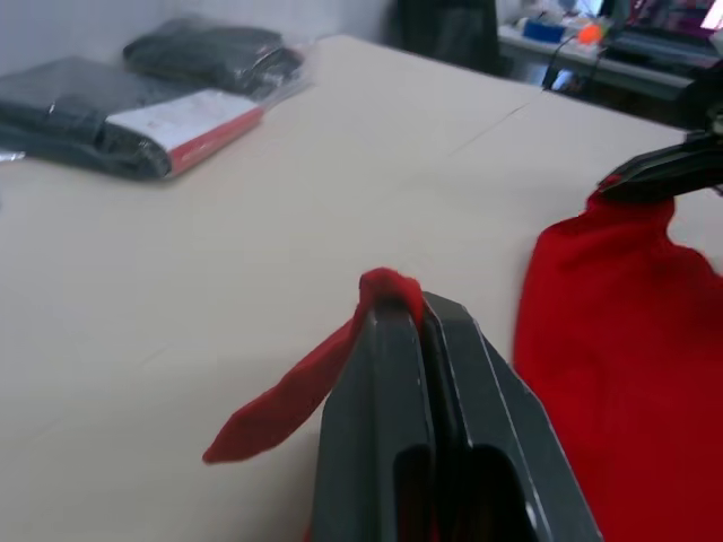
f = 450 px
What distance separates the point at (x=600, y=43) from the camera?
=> 1030 mm
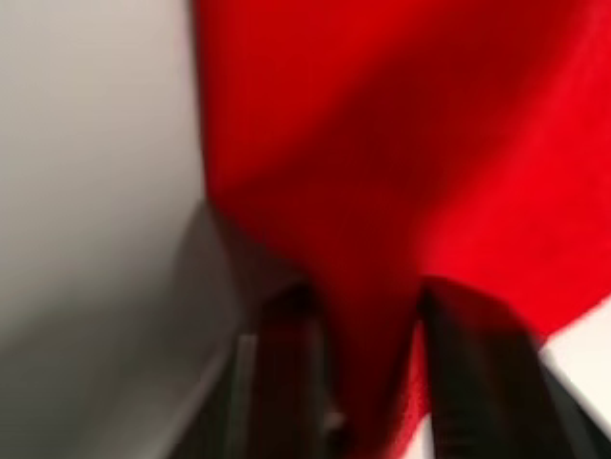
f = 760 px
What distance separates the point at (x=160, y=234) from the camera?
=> 86 mm
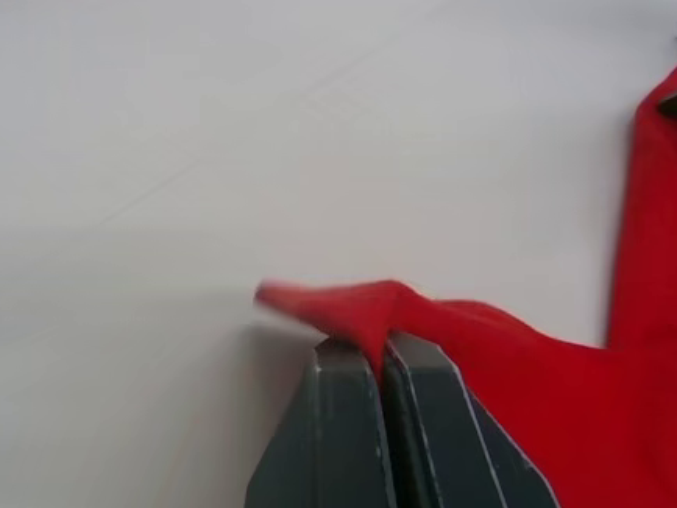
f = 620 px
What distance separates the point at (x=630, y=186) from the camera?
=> 203 mm
